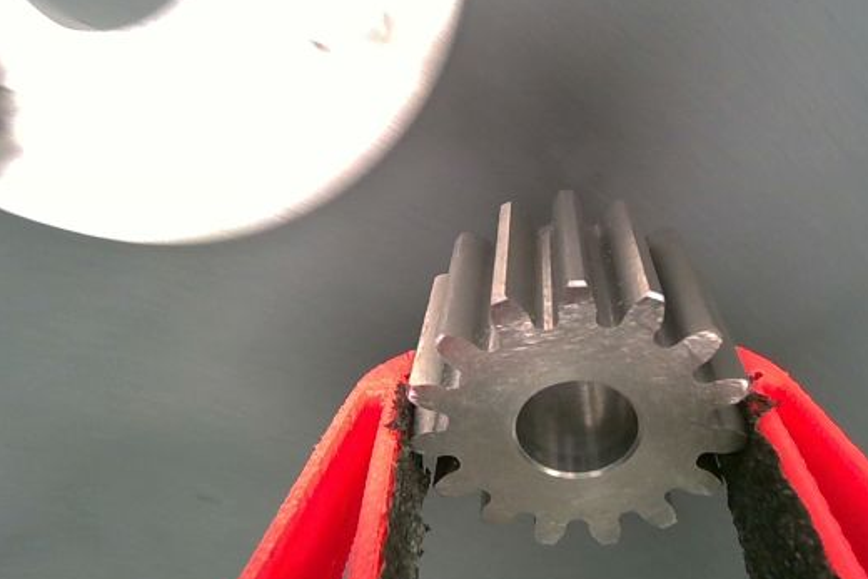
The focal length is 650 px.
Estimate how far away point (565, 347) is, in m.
0.07
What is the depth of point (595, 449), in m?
0.08
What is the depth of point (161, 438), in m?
0.17
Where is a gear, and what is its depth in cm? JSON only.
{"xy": [521, 332], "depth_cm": 7.4}
